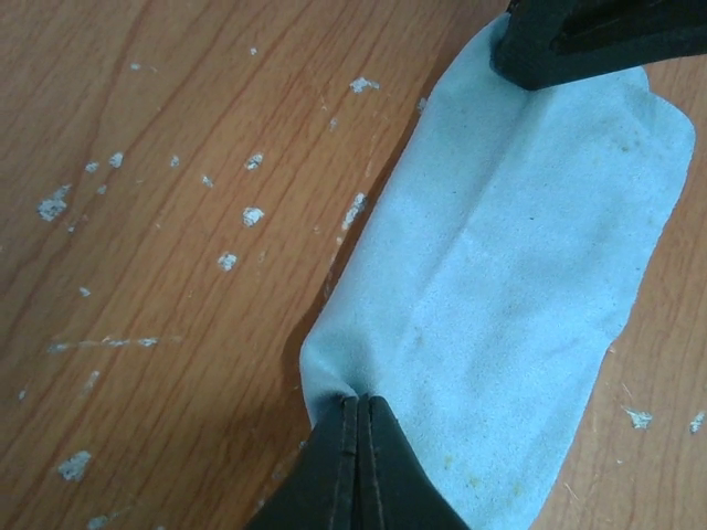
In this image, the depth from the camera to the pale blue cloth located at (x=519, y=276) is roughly 4.3 in.
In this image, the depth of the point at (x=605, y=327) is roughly 4.4 in.
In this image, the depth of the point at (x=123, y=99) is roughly 4.0 in.
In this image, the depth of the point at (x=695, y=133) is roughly 5.1 in.
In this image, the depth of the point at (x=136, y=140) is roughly 4.0 in.
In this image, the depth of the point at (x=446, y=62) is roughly 4.7 in.
